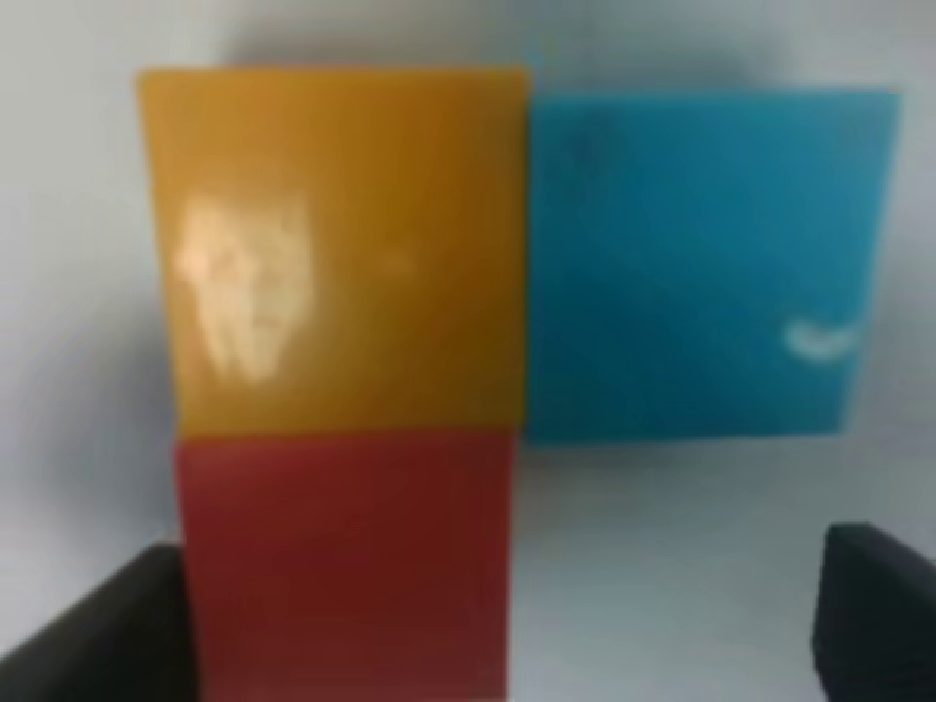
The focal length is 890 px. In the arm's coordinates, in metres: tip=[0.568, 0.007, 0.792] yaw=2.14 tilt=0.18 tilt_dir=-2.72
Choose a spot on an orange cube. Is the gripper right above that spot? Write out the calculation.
Orange cube: at (344, 247)
Going straight down, the gripper lands at: (489, 573)
Gap right in the image ≈ -0.018 m
Gap up in the image ≈ 0.045 m
Image right, in the arm's axes = (cos(yaw), sin(yaw)) = (cos(2.14), sin(2.14)) = (-0.539, 0.842)
Image up, in the arm's axes = (-sin(yaw), cos(yaw)) = (-0.842, -0.539)
Move = gap right × image right + gap up × image up = -0.018 × (-0.539, 0.842) + 0.045 × (-0.842, -0.539) = (-0.028, -0.039) m
Target = tip + move = (0.568, 0.007) + (-0.028, -0.039) = (0.540, -0.032) m
Length of the move = √((-0.028)² + (-0.039)²) = 0.048 m
Lined up (within 0.02 m)? 0.048 ≥ 0.02, so no
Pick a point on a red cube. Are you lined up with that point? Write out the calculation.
Red cube: at (344, 565)
Going straight down, the gripper lands at: (489, 573)
Gap right in the image ≈ -0.018 m
Gap up in the image ≈ 0.005 m
Image right, in the arm's axes = (cos(yaw), sin(yaw)) = (cos(2.14), sin(2.14)) = (-0.539, 0.842)
Image up, in the arm's axes = (-sin(yaw), cos(yaw)) = (-0.842, -0.539)
Move = gap right × image right + gap up × image up = -0.018 × (-0.539, 0.842) + 0.005 × (-0.842, -0.539) = (0.005, -0.018) m
Target = tip + move = (0.568, 0.007) + (0.005, -0.018) = (0.573, -0.011) m
Length of the move = √(0.005² + (-0.018)²) = 0.019 m
Lined up (within 0.02 m)? 0.019 < 0.02, so yes
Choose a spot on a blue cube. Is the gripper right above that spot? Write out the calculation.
Blue cube: at (702, 263)
Going straight down, the gripper lands at: (489, 573)
Gap right in the image ≈ 0.024 m
Gap up in the image ≈ 0.043 m
Image right, in the arm's axes = (cos(yaw), sin(yaw)) = (cos(2.14), sin(2.14)) = (-0.539, 0.842)
Image up, in the arm's axes = (-sin(yaw), cos(yaw)) = (-0.842, -0.539)
Move = gap right × image right + gap up × image up = 0.024 × (-0.539, 0.842) + 0.043 × (-0.842, -0.539) = (-0.049, -0.003) m
Target = tip + move = (0.568, 0.007) + (-0.049, -0.003) = (0.519, 0.004) m
Length of the move = √((-0.049)² + (-0.003)²) = 0.049 m
Lined up (within 0.02 m)? 0.049 ≥ 0.02, so no
